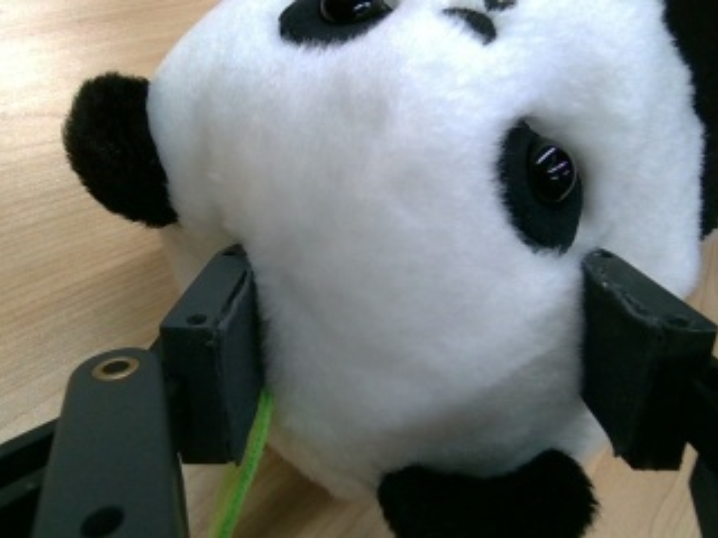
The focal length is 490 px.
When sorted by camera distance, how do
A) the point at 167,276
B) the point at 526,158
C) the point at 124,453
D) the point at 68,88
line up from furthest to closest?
the point at 68,88 > the point at 167,276 > the point at 526,158 > the point at 124,453

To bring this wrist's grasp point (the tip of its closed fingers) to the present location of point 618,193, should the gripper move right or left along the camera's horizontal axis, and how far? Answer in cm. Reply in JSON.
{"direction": "right", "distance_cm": 3.2}

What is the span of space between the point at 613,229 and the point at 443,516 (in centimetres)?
5.4

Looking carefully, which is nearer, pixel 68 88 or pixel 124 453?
pixel 124 453

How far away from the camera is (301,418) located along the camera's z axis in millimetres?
86

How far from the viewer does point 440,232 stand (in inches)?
2.67

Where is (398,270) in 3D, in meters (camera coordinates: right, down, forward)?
(0.006, 0.000, 0.069)

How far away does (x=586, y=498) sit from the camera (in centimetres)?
7.7

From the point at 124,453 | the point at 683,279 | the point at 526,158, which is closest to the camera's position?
the point at 124,453

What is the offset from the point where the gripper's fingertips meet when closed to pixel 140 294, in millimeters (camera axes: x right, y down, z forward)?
(-74, 6, 31)

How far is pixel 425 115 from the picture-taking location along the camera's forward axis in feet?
0.232

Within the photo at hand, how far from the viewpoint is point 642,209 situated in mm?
82

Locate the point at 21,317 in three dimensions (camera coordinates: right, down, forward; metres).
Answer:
(-0.090, 0.013, 0.129)

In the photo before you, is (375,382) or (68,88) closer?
(375,382)

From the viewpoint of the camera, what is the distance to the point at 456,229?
6.8 cm

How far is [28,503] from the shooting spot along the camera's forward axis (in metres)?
0.055

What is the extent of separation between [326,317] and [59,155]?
135mm

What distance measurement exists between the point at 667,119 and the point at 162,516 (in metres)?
0.090

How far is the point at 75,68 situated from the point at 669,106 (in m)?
0.199

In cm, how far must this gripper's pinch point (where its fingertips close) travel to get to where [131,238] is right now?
9.1

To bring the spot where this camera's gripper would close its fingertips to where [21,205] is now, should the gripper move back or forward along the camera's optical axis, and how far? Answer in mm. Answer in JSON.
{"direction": "forward", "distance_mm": 36}

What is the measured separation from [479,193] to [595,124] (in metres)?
0.024

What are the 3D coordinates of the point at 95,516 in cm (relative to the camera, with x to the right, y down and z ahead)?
(-2.4, 2.3, 4.4)

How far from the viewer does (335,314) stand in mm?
76

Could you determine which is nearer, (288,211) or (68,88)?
(288,211)

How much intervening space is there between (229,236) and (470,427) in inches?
2.10

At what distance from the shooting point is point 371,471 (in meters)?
0.084
